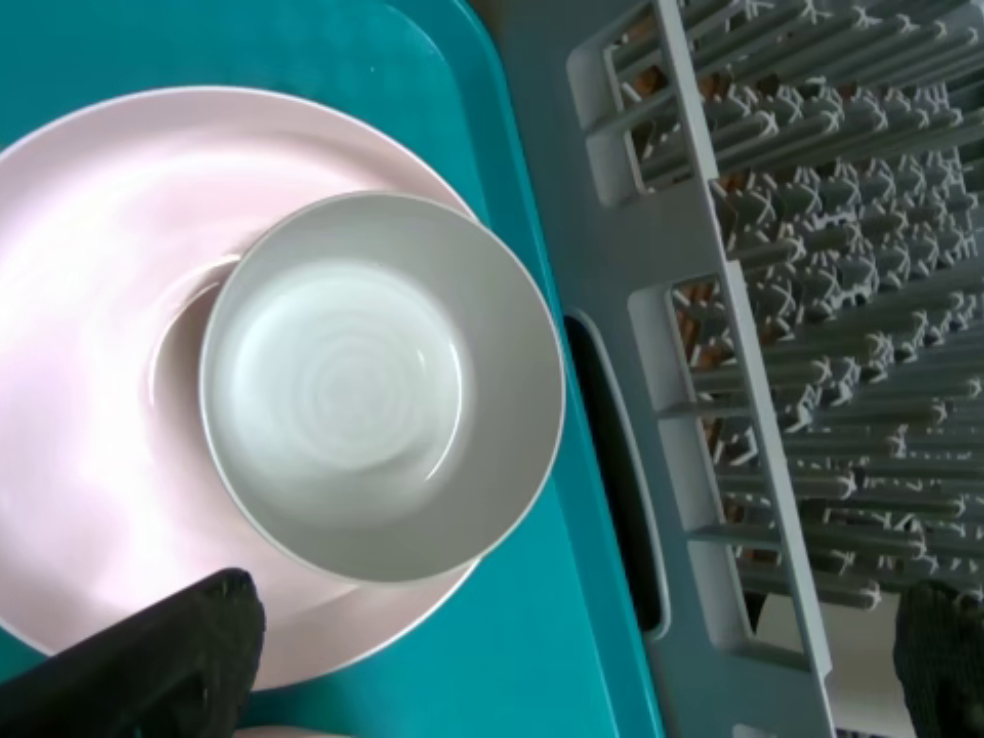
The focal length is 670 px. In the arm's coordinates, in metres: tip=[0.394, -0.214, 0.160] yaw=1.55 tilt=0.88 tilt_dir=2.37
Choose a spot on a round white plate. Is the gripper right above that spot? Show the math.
Round white plate: pixel (95, 232)
Spot straight below the gripper: (293, 530)
Gap right in the image ≈ -0.056 m
Gap up in the image ≈ 0.085 m
Image right, in the arm's axes = (cos(yaw), sin(yaw)) = (cos(1.55), sin(1.55)) = (0.021, 1.000)
Image up, in the arm's axes = (-sin(yaw), cos(yaw)) = (-1.000, 0.021)
Move = gap right × image right + gap up × image up = -0.056 × (0.021, 1.000) + 0.085 × (-1.000, 0.021) = (-0.086, -0.054) m
Goal = tip + move = (0.394, -0.214) + (-0.086, -0.054) = (0.308, -0.268) m
Length of the move = √((-0.086)² + (-0.054)²) = 0.102 m
Lined up (within 0.02 m)? 0.102 ≥ 0.02, so no
